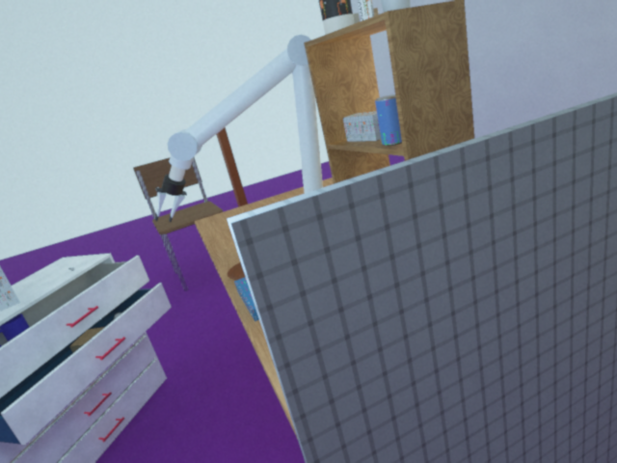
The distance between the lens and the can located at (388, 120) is 103 cm.
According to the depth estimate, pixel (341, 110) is 130 cm from the camera.
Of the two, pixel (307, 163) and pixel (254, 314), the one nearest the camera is pixel (254, 314).
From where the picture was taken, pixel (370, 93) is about 133 cm away.
